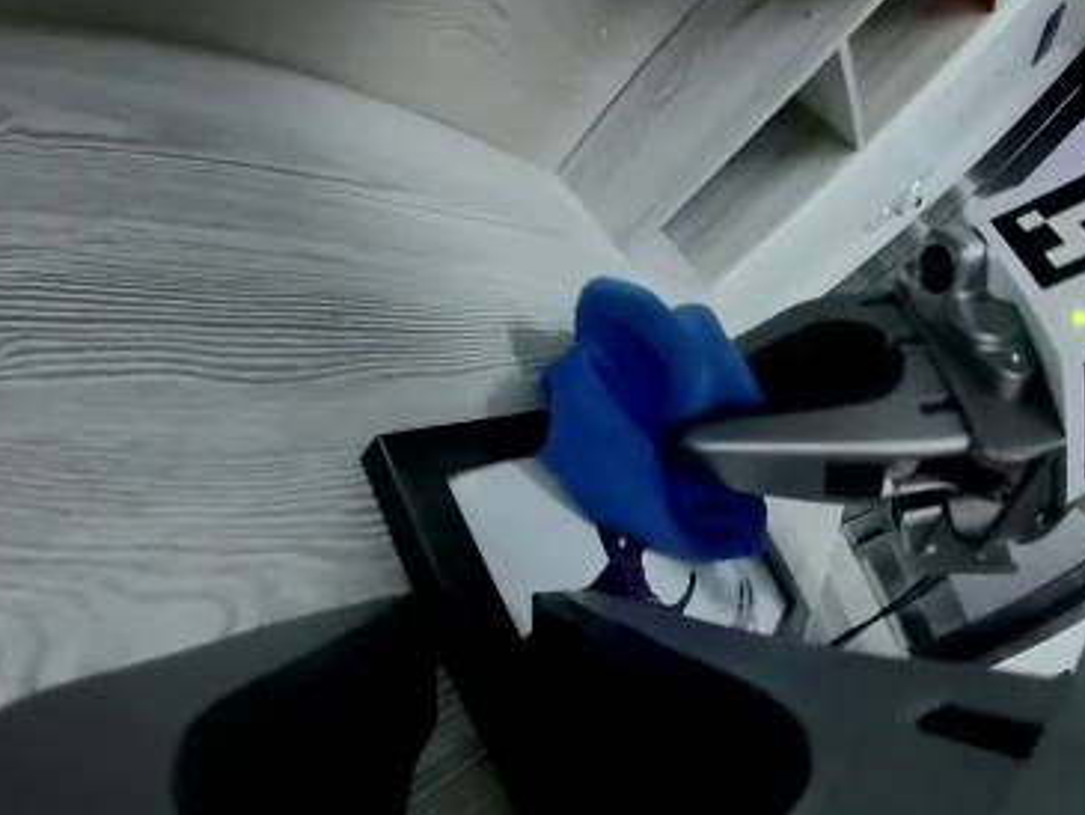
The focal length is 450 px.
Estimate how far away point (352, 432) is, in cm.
12.9
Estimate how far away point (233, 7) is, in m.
0.208
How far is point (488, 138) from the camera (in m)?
0.388
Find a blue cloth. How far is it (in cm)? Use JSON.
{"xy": [649, 367], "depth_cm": 15.9}
